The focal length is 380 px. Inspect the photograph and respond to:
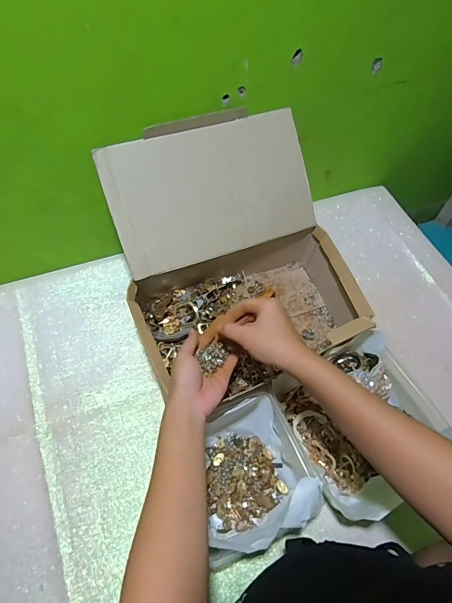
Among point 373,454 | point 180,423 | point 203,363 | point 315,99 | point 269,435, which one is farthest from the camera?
point 315,99

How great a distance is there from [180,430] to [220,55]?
46.7 centimetres

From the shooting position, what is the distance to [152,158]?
0.56 metres

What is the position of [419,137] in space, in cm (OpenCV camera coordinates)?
(41.0, -34.8, 81.0)

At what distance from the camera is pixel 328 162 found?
74.1 centimetres

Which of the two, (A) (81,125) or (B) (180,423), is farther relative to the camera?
(A) (81,125)

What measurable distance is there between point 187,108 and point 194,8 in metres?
0.12

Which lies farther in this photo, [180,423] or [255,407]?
[255,407]

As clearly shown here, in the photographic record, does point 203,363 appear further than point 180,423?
Yes

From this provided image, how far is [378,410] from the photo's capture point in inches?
14.54

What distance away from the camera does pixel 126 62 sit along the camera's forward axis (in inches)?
18.08

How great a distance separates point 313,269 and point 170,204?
0.947 ft

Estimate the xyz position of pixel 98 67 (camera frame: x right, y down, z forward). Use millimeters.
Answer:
(-152, -279, 456)

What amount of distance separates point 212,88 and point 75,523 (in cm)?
60.9

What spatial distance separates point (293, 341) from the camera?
1.373ft

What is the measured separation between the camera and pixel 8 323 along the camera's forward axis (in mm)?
640

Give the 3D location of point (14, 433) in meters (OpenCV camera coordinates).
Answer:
(-0.304, 0.189, 0.548)

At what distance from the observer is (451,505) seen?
317mm

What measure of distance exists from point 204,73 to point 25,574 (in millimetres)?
667

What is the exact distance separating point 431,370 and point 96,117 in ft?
2.11

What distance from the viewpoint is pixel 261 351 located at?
16.64 inches

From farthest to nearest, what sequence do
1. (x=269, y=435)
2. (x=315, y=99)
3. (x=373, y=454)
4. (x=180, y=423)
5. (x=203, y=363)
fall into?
1. (x=315, y=99)
2. (x=269, y=435)
3. (x=203, y=363)
4. (x=180, y=423)
5. (x=373, y=454)

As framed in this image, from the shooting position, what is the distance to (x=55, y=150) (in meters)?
0.52
